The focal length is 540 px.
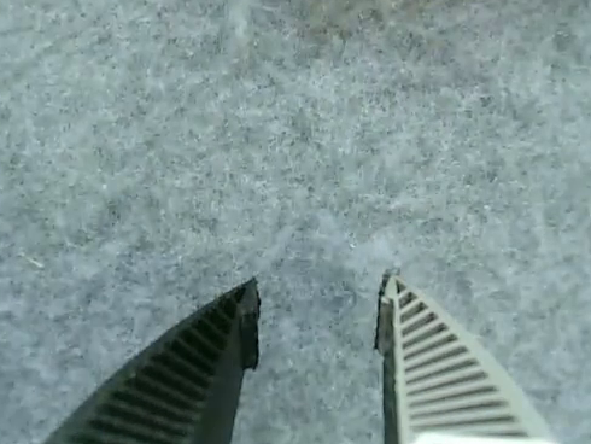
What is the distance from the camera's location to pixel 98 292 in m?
0.139

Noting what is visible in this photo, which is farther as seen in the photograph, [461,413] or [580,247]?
[580,247]

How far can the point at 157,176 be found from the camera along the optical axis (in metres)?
0.142

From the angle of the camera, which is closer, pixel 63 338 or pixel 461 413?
pixel 461 413

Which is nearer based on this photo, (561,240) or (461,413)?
(461,413)

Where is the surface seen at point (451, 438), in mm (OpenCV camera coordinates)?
(22, 30, 77)

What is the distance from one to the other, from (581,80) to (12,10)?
0.502 feet

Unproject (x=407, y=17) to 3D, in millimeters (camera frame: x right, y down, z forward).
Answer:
(30, -54, 144)

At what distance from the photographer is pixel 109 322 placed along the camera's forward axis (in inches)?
5.45

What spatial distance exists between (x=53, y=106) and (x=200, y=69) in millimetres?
40

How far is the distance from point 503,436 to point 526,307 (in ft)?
0.200

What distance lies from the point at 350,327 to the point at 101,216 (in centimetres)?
7.0

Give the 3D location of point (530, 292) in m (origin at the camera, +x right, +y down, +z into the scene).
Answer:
(0.058, 0.017, 0.136)

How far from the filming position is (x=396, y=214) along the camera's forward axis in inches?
5.47

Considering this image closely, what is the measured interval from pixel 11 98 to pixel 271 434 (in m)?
0.111

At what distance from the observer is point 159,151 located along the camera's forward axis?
14.3cm

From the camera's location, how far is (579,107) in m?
0.141

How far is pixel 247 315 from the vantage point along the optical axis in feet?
0.385

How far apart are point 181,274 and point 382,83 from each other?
7.2 centimetres

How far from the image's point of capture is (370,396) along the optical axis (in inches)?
5.30

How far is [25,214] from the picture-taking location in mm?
142
